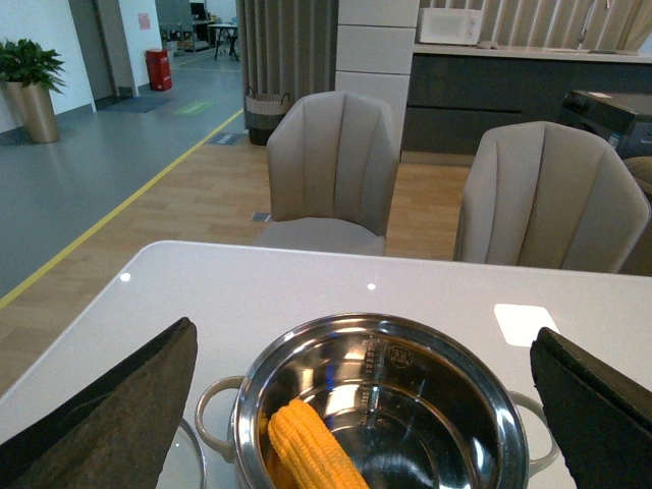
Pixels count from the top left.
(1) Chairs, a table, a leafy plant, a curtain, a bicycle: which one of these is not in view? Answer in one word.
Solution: Bicycle
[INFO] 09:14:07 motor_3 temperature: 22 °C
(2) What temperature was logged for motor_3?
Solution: The logged temperature for motor_3 was 22 °C.
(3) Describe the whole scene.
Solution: An open cooking pot with a yellow corn cob in it sits on a white table, with two dark gripper fingers reaching in from the sides. Beige padded chairs stand behind the table. Further back there is a counter, a curtain, a leafy plant and a walkway marked by a yellow line.
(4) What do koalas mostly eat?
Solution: Eucalyptus leaves
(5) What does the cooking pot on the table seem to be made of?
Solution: Shiny metal
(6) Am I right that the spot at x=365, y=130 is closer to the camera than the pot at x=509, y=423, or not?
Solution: no
